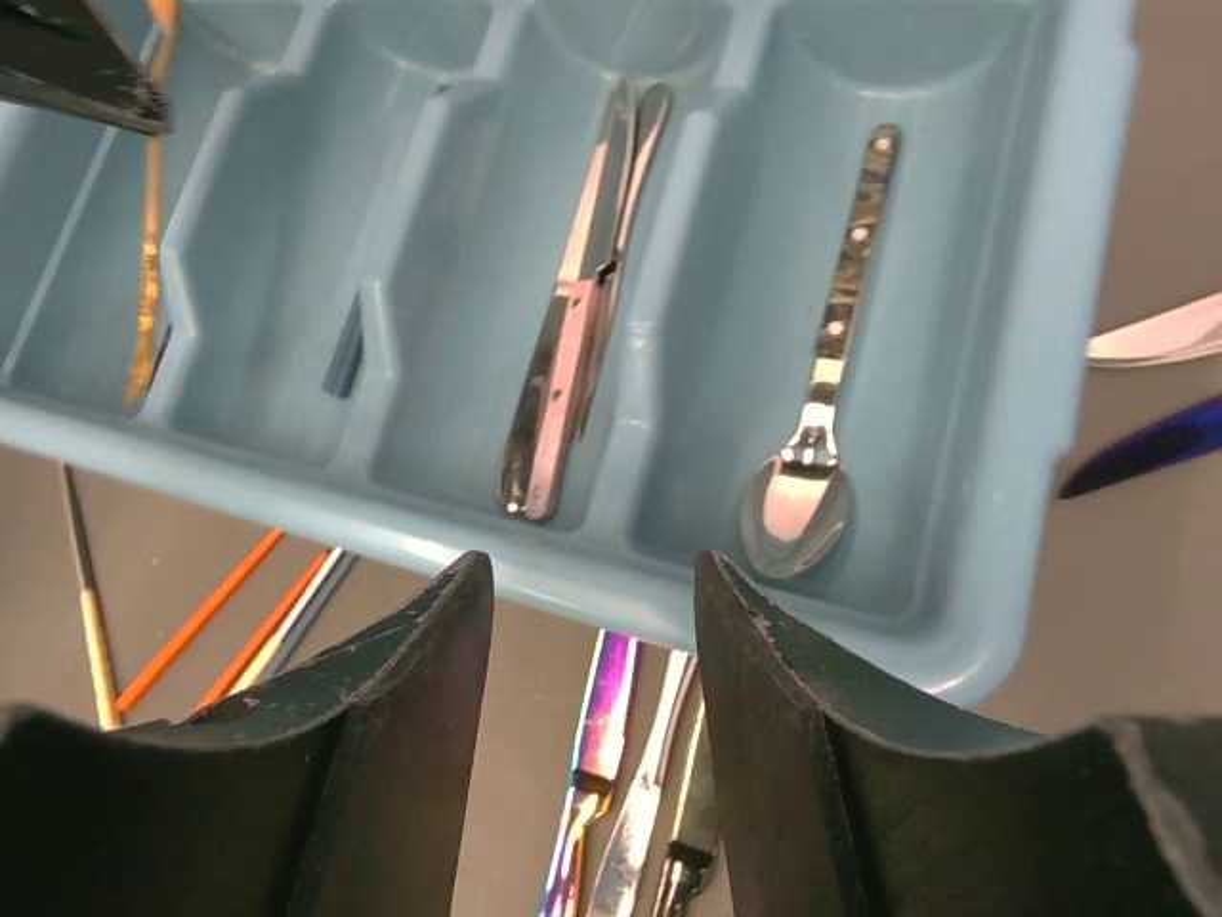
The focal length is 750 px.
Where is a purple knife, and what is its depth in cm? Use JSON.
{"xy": [613, 669], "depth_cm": 32.1}
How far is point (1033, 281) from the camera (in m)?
0.22
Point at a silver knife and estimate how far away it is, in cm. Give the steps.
Position in the image: (1186, 333)
Endpoints: (1151, 317), (1167, 364)
Size in the image = √((1167 - 1151)² + (364 - 317)²) = 50 px
Physical size ≈ 2.0 cm
Distance = focal length × physical size / size in the image = 750 × 2.0 / 50 = 30.0 cm
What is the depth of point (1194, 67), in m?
0.32
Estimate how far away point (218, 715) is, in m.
0.07
